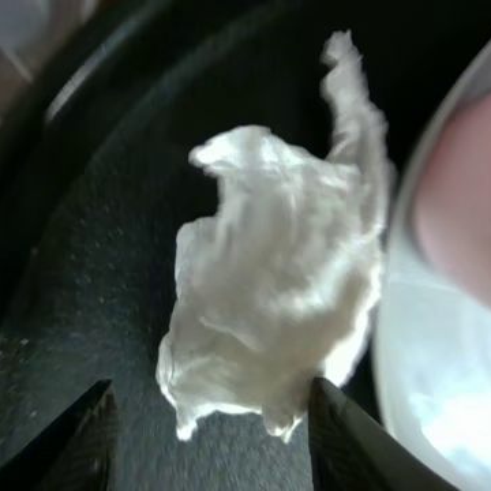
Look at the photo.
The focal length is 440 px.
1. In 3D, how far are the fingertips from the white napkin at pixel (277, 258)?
roughly 3.5 cm
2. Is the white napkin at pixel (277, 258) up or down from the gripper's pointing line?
up
